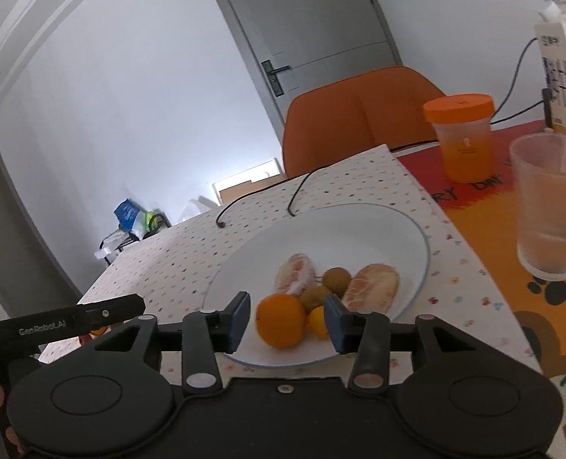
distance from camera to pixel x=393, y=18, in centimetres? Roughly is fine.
approx. 115 cm
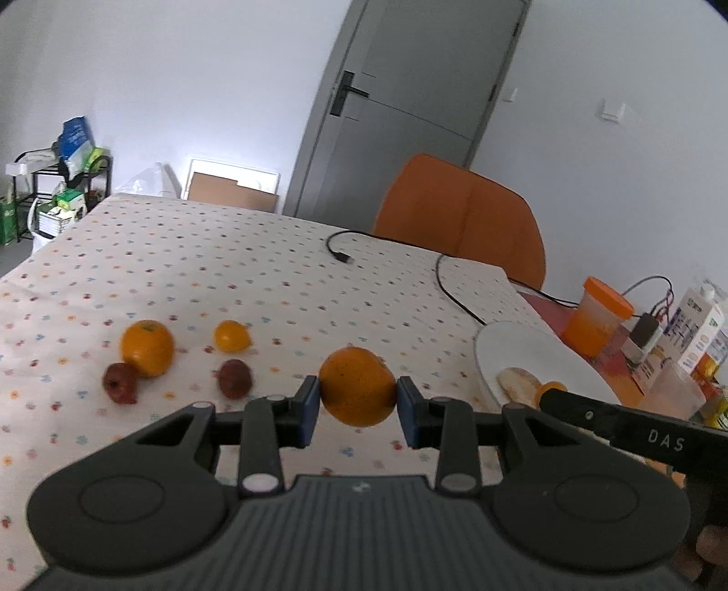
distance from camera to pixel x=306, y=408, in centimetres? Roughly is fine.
approx. 11 cm
